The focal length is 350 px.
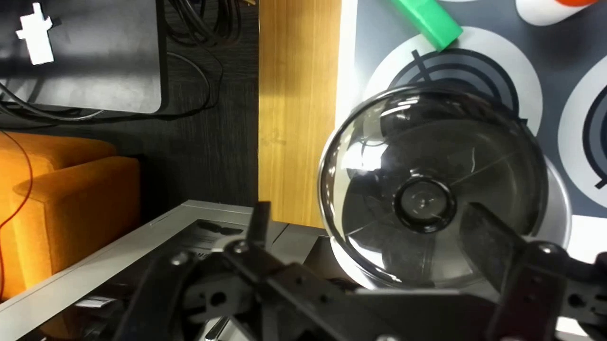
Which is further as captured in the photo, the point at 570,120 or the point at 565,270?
the point at 570,120

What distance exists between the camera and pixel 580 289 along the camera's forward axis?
0.371ft

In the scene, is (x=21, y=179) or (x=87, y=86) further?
(x=21, y=179)

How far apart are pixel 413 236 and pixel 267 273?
111 mm

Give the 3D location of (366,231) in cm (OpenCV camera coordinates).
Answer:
(3.6, 3.4, 19.7)

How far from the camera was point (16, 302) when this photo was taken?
29.01 inches

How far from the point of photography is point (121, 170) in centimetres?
109.7

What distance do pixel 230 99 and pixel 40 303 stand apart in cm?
76.7

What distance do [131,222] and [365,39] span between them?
1136 millimetres

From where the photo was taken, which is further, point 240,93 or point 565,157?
point 240,93

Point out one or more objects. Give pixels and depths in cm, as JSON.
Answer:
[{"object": "pot", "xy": [559, 203], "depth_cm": 18.1}]

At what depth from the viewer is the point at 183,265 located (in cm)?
10.2

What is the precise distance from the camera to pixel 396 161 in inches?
7.08

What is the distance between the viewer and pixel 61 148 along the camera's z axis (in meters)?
1.02

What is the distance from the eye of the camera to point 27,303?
0.74 m

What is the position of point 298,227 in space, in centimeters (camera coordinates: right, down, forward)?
(-1.6, 17.5, 110.6)

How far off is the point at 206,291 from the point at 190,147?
1.25m

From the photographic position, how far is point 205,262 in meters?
0.11
